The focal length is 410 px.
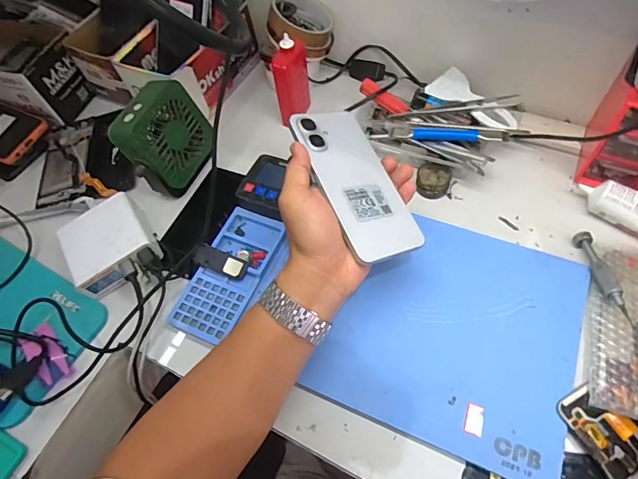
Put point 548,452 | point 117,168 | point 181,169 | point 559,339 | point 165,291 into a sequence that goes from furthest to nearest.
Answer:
point 117,168 > point 181,169 > point 165,291 > point 559,339 > point 548,452

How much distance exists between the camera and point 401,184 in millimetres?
395

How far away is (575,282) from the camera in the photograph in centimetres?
40.4

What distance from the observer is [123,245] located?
1.436 ft

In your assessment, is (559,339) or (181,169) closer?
(559,339)

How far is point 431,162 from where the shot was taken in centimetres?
49.0

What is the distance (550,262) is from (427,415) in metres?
0.202

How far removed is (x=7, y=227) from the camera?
1.682ft

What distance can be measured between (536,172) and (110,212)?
49.5cm

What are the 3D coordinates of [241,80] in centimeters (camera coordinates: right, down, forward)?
(-11.5, -23.7, 61.4)

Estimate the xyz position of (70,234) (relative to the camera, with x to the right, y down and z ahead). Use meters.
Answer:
(-0.274, -0.005, 0.458)

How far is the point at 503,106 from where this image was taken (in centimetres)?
48.8

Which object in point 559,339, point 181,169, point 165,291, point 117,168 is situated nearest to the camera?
point 559,339

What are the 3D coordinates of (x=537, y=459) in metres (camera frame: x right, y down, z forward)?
(0.179, 0.180, 0.333)

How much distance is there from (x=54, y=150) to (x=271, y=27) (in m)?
0.340

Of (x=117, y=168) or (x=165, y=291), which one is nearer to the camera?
(x=165, y=291)

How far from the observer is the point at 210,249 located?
45.2 cm

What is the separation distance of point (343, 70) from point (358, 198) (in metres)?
0.318

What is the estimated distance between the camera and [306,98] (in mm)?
563

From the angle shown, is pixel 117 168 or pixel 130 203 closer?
pixel 130 203

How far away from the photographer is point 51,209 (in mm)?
509

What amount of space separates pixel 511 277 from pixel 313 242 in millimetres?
225

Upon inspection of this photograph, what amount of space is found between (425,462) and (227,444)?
16.8cm
